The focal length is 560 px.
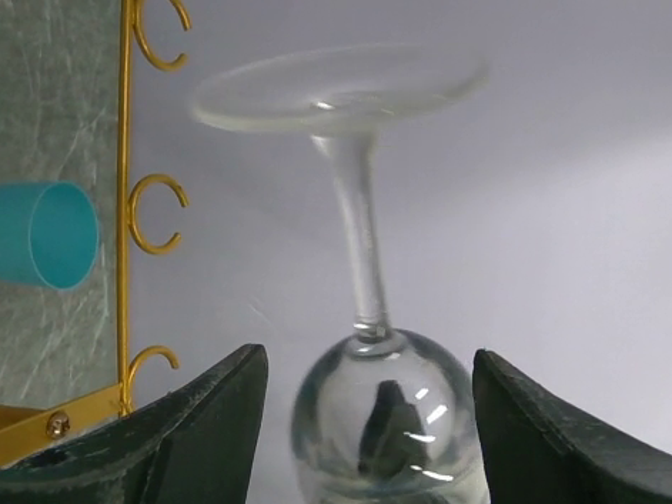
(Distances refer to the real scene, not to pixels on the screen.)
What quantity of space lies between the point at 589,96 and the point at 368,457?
710mm

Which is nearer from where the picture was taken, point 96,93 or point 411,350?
point 411,350

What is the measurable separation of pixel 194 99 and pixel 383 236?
0.342 m

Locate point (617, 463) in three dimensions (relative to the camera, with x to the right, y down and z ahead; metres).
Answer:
(0.038, 0.029, 0.072)

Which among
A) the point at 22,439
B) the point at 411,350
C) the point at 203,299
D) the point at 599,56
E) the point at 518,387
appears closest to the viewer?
the point at 518,387

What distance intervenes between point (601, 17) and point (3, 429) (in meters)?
0.797

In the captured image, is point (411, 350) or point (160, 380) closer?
point (411, 350)

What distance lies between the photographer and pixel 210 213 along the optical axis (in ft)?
2.753

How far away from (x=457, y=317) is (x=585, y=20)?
42.9 centimetres

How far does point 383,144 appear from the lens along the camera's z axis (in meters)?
0.788

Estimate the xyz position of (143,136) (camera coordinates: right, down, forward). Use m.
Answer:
(-0.285, -0.170, 0.860)

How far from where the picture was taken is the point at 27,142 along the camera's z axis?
640mm

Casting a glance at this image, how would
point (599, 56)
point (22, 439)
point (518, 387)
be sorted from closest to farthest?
point (518, 387) < point (22, 439) < point (599, 56)

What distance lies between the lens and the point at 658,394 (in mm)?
738

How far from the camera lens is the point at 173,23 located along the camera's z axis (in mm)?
849

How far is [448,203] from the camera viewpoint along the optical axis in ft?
2.531

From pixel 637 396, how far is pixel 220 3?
81.4 cm

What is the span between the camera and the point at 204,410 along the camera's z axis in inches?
4.29

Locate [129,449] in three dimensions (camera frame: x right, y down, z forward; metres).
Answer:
(-0.033, 0.031, 0.089)

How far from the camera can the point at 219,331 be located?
0.839 m

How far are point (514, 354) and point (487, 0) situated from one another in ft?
1.585

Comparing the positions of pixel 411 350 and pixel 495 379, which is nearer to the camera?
pixel 495 379

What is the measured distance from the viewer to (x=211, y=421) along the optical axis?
4.43 inches
